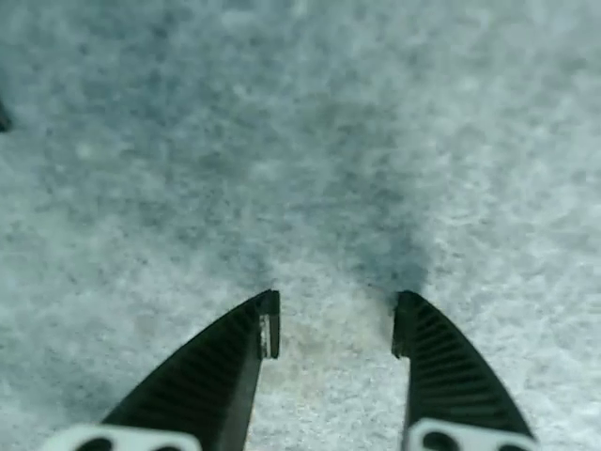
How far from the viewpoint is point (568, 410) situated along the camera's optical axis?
0.132 m

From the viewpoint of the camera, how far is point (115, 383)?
156 millimetres

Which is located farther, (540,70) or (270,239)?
(270,239)

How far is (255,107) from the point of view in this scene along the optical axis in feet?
0.285

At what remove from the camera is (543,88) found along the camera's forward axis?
0.078m

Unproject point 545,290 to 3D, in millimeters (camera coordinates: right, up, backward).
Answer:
(58, -16, -106)

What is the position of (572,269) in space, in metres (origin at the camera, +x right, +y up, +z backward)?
(0.062, -0.010, -0.101)

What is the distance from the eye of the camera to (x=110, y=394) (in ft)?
0.529

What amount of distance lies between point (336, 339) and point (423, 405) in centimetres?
4.6

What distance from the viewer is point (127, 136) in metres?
0.095

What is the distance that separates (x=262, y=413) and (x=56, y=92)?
12.1 centimetres

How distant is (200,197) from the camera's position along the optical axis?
4.04 inches

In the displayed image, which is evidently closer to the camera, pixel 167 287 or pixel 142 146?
pixel 142 146

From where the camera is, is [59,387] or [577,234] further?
[59,387]

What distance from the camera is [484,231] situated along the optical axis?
0.098 metres

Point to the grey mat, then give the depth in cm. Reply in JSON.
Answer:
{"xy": [281, 141], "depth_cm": 9.1}
